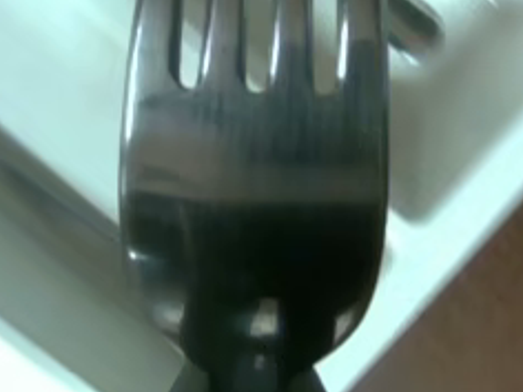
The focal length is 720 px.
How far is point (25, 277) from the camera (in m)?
0.257
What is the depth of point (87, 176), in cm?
25.8
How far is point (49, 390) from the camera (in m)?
0.263
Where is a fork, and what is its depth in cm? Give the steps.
Position in the image: (253, 164)
Edge pixels: (122, 140), (386, 140)
Apparent size = 386 - 122 = 264 px
Physical size ≈ 2.8 cm
Depth = focal length × physical size / apparent size = 720 × 2.8 / 264 = 7.6 cm
